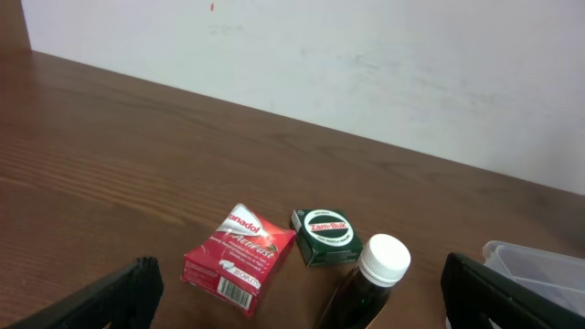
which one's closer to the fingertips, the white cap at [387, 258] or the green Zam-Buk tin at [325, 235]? the white cap
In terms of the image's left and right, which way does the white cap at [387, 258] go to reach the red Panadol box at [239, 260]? left
